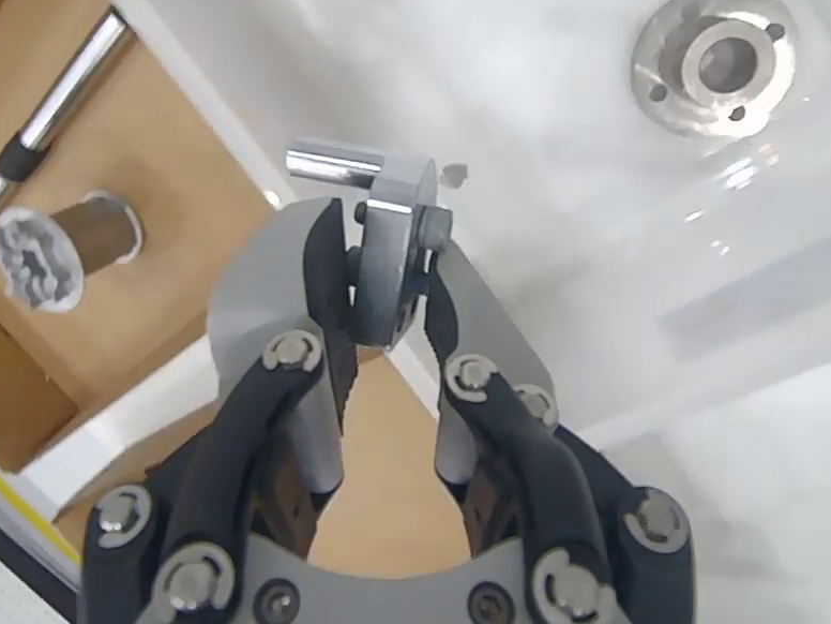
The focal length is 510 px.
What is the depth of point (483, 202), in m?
0.23
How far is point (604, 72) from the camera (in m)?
0.20
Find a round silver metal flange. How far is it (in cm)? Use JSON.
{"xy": [712, 68], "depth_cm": 18.8}
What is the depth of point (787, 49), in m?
0.18
